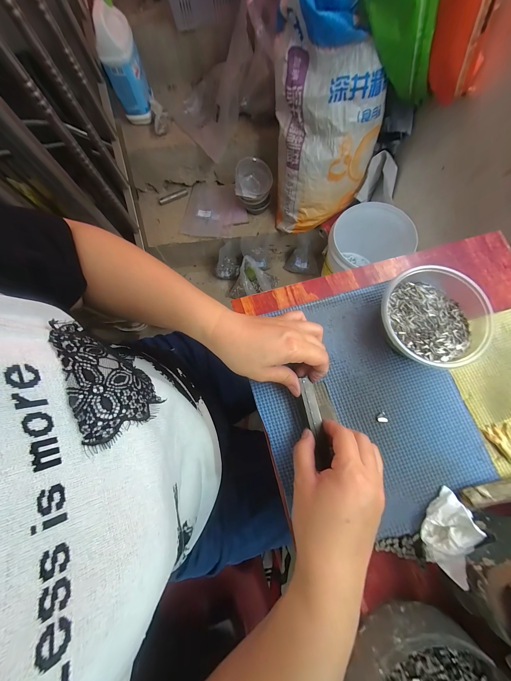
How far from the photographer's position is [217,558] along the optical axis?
352 mm

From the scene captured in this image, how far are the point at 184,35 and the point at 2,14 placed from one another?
527 millimetres

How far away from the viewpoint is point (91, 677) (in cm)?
11.7

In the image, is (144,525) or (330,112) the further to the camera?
(330,112)

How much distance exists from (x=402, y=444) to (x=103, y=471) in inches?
11.51

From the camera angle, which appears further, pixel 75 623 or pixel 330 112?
pixel 330 112

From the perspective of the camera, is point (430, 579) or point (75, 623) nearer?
point (75, 623)

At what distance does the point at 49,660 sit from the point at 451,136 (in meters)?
1.011

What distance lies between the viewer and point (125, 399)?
17.9 centimetres

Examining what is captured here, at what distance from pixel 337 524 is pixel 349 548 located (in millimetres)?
15

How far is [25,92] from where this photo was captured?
46.4 centimetres

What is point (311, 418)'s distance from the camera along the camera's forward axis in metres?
0.254

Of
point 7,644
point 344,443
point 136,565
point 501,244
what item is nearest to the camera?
point 7,644

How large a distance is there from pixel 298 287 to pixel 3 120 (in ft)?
1.808

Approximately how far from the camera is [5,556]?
0.394ft

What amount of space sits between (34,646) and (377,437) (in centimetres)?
29.3

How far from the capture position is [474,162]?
0.540m

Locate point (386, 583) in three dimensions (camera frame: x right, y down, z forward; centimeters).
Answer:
(13.5, 25.0, 23.8)

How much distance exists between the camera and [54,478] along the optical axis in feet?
0.459

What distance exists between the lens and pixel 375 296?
30.5 centimetres

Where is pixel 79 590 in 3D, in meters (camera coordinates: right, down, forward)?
(-0.097, 0.137, 0.127)

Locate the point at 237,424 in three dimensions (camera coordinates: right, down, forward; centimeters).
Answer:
(-4.0, 18.3, 50.7)

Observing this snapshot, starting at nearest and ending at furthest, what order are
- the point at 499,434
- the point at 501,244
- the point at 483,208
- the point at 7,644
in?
the point at 7,644, the point at 499,434, the point at 501,244, the point at 483,208
